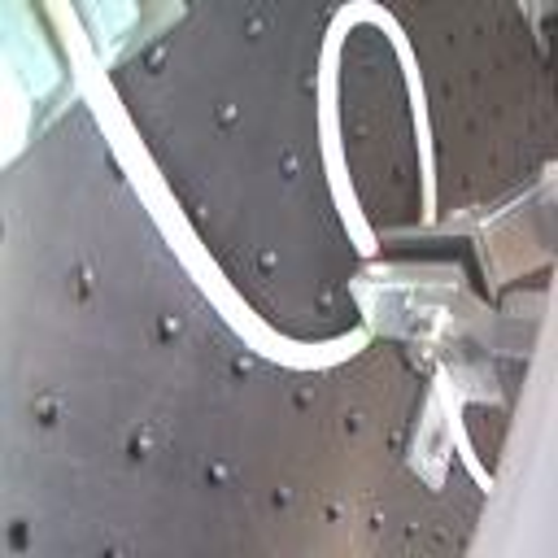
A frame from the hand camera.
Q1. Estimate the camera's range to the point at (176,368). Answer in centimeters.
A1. 12.0 cm

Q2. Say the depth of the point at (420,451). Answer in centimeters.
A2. 17.7 cm

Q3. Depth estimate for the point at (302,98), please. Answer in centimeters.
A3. 14.8 cm

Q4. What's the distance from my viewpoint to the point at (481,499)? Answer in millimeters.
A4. 215 mm

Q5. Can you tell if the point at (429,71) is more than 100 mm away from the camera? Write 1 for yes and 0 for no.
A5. 1

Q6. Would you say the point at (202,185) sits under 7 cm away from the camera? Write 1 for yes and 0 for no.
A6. 0

